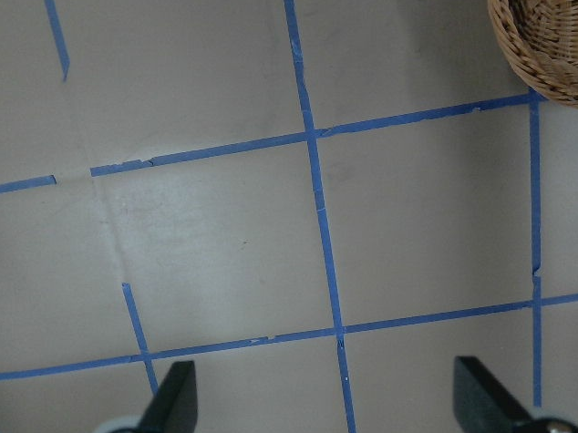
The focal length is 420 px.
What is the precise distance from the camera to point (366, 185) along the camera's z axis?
0.469 m

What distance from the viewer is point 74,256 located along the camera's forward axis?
500 mm

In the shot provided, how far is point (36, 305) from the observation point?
1.699 ft

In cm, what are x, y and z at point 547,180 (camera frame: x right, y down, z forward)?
(28.4, -3.9, 46.3)

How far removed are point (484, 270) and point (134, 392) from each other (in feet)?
1.513

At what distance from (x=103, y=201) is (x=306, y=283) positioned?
0.827 feet

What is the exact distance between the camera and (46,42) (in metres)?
0.439

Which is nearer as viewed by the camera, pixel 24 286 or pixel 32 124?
pixel 32 124

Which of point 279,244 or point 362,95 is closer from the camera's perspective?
point 362,95

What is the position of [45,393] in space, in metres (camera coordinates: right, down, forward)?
(-0.318, 0.231, 0.549)

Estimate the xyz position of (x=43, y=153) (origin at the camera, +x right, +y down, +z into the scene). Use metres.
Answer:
(-0.273, -0.070, 0.469)

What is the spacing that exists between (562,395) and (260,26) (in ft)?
1.889

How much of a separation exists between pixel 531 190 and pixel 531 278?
0.348 feet

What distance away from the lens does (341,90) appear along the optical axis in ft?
1.454

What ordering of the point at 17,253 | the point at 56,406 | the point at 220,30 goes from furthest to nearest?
the point at 56,406 > the point at 17,253 > the point at 220,30

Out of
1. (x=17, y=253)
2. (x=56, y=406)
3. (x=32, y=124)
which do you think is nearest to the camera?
(x=32, y=124)

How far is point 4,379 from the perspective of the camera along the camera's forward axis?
546 millimetres

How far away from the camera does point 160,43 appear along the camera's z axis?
43.6 cm

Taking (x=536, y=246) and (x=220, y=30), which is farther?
(x=536, y=246)

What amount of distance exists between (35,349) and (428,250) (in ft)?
1.646

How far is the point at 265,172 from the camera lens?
0.468 metres

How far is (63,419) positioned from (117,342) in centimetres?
14.5

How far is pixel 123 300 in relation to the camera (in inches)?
20.19
